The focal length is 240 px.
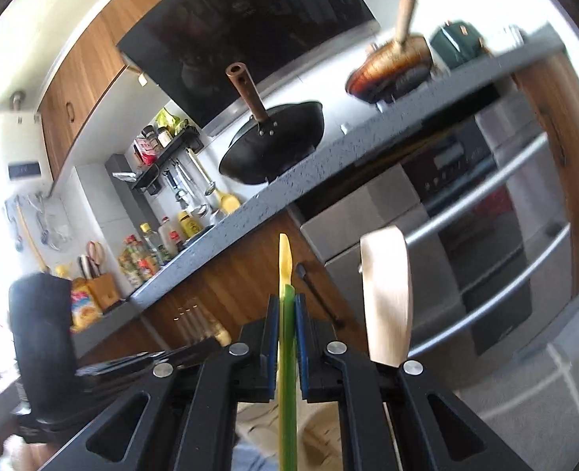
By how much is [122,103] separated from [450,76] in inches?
43.75

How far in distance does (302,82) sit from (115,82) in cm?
75.2

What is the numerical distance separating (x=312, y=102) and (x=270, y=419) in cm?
64.5

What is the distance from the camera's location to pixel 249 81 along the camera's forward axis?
13.64 inches

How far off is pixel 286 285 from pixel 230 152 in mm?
519

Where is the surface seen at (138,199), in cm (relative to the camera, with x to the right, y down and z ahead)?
(-74.4, -18.3, 103.2)

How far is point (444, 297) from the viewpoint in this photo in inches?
15.22

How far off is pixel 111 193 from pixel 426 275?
4.341 feet

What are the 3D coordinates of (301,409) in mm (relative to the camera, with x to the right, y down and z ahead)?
(9, 124, 141)

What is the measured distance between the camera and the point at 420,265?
1.258ft

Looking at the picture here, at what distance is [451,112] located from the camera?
371 mm

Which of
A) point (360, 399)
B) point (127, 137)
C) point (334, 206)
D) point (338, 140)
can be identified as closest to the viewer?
point (360, 399)

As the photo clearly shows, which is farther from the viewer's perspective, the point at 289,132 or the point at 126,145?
the point at 126,145

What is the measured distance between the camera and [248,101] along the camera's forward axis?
1.317 ft

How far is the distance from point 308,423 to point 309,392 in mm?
101

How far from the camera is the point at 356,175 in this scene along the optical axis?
0.422 m

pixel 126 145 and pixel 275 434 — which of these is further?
pixel 126 145

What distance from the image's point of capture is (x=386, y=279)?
0.110 metres

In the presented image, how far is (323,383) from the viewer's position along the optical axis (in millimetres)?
65

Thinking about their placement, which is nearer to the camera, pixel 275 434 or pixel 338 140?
pixel 275 434

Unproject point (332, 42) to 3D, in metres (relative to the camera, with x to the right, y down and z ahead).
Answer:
(0.177, -0.770, 0.737)

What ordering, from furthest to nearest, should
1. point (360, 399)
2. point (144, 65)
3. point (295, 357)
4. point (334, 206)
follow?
1. point (144, 65)
2. point (334, 206)
3. point (295, 357)
4. point (360, 399)

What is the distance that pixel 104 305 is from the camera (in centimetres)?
75.1
